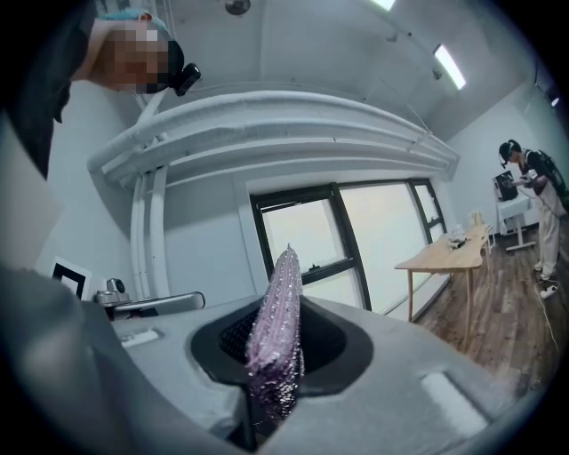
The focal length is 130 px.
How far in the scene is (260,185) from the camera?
1131mm

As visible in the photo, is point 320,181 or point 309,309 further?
point 320,181

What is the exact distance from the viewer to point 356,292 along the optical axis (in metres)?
1.304

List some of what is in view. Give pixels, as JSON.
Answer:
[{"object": "scrubber", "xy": [275, 315]}]

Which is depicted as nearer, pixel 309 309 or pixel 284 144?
pixel 309 309

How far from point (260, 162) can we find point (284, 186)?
32.8 centimetres

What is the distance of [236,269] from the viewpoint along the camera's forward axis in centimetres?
86.4

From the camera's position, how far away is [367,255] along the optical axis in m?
1.388

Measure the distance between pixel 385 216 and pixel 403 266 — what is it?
0.790m

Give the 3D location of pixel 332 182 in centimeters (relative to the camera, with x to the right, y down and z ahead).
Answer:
(52.7, -51.9, 143.7)

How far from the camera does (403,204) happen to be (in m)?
1.666

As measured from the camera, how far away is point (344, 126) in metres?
0.902

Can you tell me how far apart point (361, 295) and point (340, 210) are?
37.81 inches

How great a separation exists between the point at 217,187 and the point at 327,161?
102.8 cm

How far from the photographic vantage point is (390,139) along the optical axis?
1068 mm

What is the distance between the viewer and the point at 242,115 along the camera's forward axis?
665 millimetres

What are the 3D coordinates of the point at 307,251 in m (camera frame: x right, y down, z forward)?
(0.217, 0.243, 1.337)

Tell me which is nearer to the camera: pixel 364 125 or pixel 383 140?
pixel 364 125
